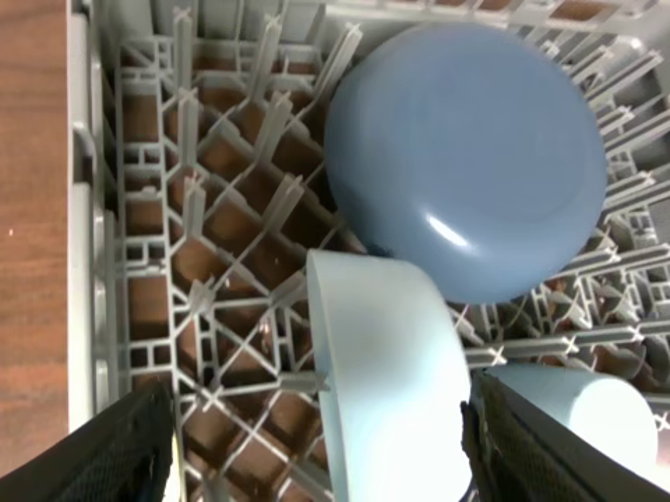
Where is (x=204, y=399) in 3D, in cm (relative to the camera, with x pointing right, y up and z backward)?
(-8.0, -9.1, -27.4)

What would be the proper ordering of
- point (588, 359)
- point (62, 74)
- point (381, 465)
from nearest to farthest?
point (381, 465), point (62, 74), point (588, 359)

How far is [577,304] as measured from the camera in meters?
0.39

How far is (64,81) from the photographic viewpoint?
1.031ft

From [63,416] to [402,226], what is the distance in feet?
0.76

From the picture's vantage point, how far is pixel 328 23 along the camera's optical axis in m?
0.34

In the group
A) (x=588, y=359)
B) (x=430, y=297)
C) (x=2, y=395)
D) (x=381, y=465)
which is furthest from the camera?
(x=588, y=359)

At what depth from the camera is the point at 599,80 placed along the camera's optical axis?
0.46 metres

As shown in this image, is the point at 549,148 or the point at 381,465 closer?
the point at 381,465

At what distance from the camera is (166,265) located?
28.7cm

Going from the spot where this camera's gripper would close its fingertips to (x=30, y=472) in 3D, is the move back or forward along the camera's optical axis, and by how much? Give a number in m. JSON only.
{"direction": "back", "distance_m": 0.038}

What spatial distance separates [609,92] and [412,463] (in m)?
0.44

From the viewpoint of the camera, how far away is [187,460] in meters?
0.28

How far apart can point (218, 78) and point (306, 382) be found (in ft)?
0.76

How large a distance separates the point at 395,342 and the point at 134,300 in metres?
0.20

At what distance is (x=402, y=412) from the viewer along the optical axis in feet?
0.48

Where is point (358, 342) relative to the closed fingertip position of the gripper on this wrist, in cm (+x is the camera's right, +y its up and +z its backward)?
(1.3, 0.4, -5.8)

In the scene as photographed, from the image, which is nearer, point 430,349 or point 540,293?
point 430,349

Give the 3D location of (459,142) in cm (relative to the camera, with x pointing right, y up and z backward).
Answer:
(7.3, 6.3, -26.8)

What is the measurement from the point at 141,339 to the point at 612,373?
14.31 inches

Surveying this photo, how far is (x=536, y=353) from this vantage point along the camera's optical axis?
32.8 centimetres

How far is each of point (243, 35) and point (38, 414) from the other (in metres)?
0.30

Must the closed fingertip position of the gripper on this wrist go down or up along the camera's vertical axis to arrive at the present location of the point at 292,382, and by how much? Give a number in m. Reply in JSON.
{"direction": "down", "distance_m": 0.043}

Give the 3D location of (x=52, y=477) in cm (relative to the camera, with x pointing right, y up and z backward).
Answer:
(-3.6, -2.9, -5.5)

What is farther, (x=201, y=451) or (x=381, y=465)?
(x=201, y=451)

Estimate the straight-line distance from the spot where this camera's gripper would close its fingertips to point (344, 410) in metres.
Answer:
0.05

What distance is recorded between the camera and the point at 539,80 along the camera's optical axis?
297 mm
